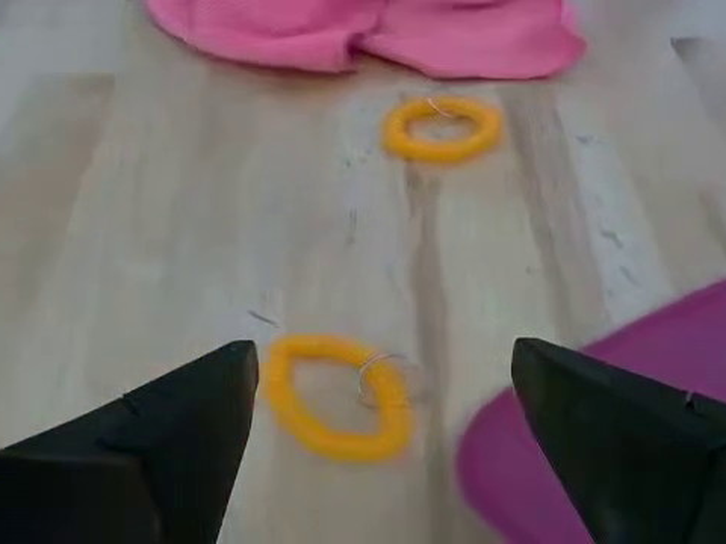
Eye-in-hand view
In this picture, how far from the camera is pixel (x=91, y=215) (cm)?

Approximately 23.5 centimeters.

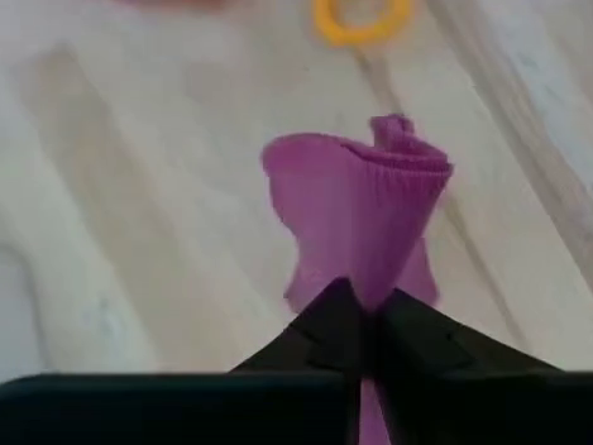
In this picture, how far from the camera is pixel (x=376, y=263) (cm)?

Approximately 9.2 centimeters.

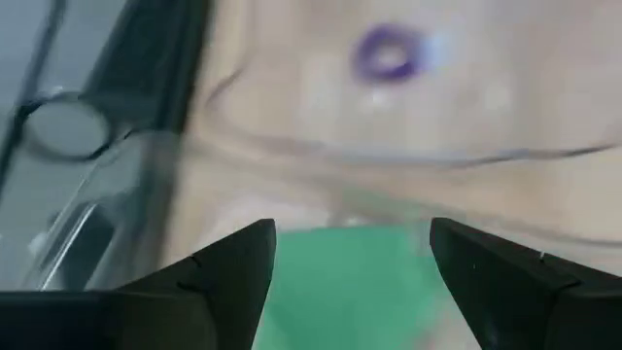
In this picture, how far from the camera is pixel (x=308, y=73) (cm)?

Approximately 23.7 centimeters.

